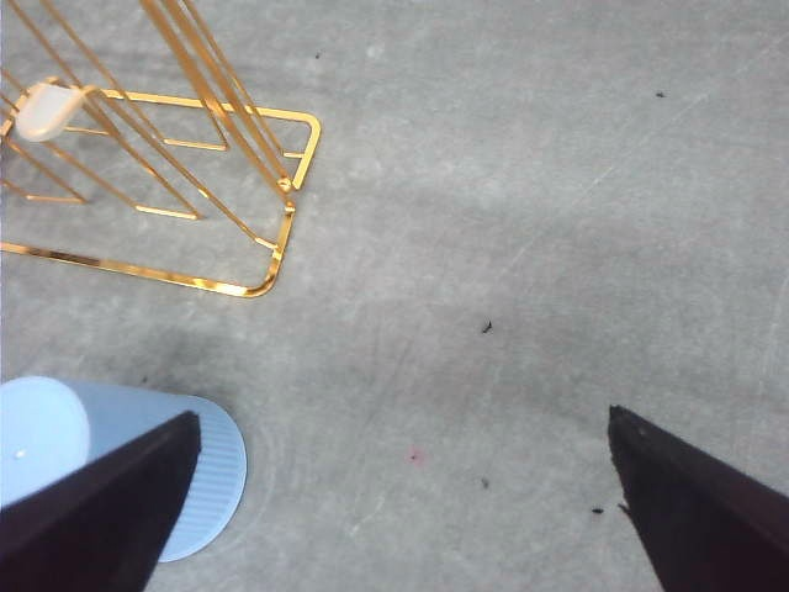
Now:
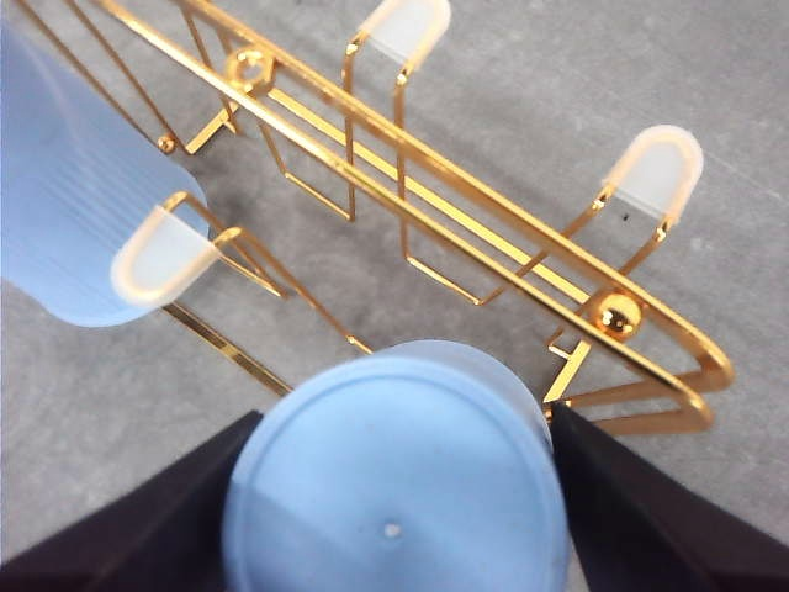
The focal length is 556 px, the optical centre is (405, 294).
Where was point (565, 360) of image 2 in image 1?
[299, 160]
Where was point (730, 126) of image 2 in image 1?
out of view
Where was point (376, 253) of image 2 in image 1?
[145, 151]
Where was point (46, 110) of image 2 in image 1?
out of view
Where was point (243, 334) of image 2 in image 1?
[64, 241]
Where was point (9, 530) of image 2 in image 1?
out of view
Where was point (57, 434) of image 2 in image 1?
out of view
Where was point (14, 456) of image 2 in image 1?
out of view
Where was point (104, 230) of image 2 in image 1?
out of view
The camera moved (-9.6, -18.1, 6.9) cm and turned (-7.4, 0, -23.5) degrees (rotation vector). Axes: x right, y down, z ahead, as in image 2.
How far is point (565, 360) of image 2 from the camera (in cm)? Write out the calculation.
Match in image 1: (299, 160)
Lens distortion: small
Corrected for the turn = (299, 160) rotated by (7.4, 0, 23.5) degrees = (374, 50)
Parallax in y = 50 - 360 = -310 px
Pixels from centre = 50 - 294 = -244 px
Depth = (focal length × move down - pixels from centre × move ahead) / parallax = (556 × (-18.1) - (-244) × 6.9) / (-310) = (-10063.6 - (-1683.6)) / (-310) = -8380 / (-310) = 27.0 cm
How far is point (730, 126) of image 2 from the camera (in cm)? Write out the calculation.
Match in image 1: out of view, so can't triangulate
Estimated depth ≈ 30.5 cm
